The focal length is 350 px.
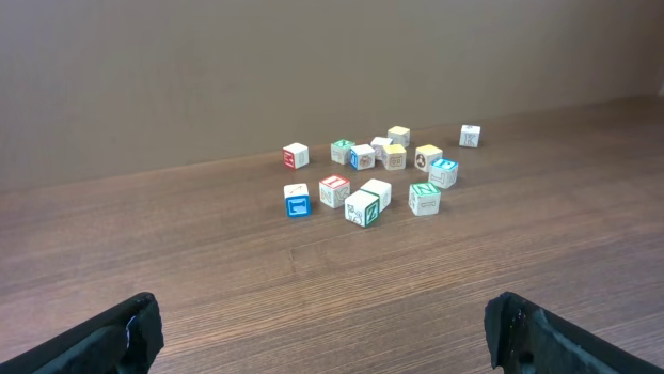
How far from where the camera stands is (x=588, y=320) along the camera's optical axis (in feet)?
0.957

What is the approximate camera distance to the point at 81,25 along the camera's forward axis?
18.30 inches

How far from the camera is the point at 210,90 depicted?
0.553 m

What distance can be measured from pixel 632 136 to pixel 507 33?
11.62 inches

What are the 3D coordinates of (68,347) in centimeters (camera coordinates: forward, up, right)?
(6.3, -3.0, -4.9)

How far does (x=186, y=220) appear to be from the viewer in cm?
44.5

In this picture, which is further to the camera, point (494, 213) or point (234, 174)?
point (234, 174)

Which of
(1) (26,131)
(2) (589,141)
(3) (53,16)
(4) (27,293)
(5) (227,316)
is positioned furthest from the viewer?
(2) (589,141)

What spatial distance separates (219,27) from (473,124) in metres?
0.509

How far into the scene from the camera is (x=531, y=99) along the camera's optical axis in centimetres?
74.3

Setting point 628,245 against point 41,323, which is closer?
point 41,323

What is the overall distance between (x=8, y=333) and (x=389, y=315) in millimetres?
335

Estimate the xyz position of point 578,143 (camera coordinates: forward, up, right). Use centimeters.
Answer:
(61.1, 7.7, 43.7)

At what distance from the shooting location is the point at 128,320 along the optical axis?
0.080m

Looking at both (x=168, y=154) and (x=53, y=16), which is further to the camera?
(x=168, y=154)

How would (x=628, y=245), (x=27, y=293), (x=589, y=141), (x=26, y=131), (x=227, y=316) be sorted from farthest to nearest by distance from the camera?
1. (x=589, y=141)
2. (x=26, y=131)
3. (x=628, y=245)
4. (x=27, y=293)
5. (x=227, y=316)

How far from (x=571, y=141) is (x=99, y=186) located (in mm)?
802

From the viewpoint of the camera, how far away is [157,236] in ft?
1.368

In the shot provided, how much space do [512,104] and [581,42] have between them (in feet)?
0.589

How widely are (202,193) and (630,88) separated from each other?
0.971m

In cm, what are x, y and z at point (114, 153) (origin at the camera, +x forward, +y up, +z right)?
(55.4, 5.4, -35.1)

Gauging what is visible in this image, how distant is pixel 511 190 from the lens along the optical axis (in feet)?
1.571

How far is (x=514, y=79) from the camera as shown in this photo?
70.6cm
